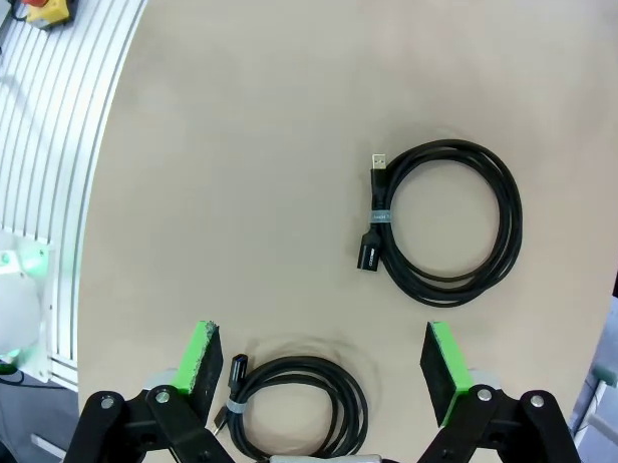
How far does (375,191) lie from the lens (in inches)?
11.68

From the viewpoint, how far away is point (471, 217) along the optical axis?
0.32 metres

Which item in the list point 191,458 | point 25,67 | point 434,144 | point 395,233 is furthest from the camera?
point 25,67

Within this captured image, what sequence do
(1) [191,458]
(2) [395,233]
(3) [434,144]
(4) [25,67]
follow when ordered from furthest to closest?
(4) [25,67] > (2) [395,233] > (3) [434,144] > (1) [191,458]

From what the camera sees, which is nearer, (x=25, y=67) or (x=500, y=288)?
(x=500, y=288)

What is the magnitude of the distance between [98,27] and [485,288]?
64.1cm

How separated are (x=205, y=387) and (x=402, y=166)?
0.24 meters

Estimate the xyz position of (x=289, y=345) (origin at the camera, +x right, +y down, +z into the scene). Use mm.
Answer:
(-18, 105, 322)

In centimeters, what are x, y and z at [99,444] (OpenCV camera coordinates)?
(-5.3, 5.3, 6.9)

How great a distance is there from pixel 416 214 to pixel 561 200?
6.65 inches

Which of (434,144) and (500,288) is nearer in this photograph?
(434,144)

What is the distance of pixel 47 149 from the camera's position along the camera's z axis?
1.487 feet

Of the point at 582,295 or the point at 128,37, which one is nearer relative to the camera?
the point at 582,295

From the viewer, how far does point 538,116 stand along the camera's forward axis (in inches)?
12.26

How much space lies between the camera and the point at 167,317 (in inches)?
12.60

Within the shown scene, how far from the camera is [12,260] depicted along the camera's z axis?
436 millimetres

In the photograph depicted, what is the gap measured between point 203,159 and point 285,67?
11.3cm

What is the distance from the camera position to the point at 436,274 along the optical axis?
319mm

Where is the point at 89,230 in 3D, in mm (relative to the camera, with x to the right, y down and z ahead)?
(-218, -2, 316)

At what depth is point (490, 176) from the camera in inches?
12.05

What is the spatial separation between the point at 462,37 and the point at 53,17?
598mm

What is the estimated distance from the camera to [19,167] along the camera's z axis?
45.4 centimetres

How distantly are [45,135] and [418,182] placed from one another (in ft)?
1.78
